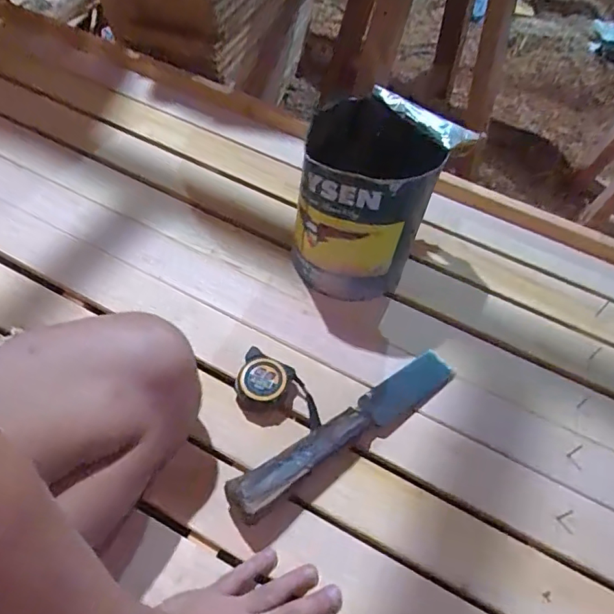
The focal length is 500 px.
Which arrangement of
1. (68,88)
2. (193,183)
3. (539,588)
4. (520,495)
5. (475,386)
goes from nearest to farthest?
(539,588), (520,495), (475,386), (193,183), (68,88)

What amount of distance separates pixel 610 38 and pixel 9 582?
1.806 metres

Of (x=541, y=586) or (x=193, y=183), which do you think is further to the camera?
(x=193, y=183)

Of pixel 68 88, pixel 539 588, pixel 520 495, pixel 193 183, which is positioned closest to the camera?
pixel 539 588

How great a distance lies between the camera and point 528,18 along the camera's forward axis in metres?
1.656

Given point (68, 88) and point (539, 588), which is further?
point (68, 88)

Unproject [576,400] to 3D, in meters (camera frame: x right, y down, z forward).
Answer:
(0.324, 0.113, 0.596)

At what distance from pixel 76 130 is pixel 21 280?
0.318m

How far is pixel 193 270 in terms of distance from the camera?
0.675m

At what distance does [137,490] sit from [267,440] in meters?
0.158

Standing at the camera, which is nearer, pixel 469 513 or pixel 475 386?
pixel 469 513

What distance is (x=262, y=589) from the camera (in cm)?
45.3

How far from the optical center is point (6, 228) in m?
0.681

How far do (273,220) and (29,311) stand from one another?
34.5cm

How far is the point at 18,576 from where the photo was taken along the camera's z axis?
0.967 feet

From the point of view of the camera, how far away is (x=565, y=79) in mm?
1417

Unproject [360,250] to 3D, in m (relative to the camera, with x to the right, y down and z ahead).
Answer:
(0.063, -0.066, 0.583)

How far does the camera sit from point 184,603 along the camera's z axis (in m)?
0.425

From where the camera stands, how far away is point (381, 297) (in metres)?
0.666

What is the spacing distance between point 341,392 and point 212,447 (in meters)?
0.156

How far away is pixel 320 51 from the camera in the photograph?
4.660 ft

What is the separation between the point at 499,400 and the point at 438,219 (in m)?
0.338

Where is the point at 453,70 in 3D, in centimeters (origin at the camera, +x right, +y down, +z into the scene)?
(44.5, -72.2, 152.2)
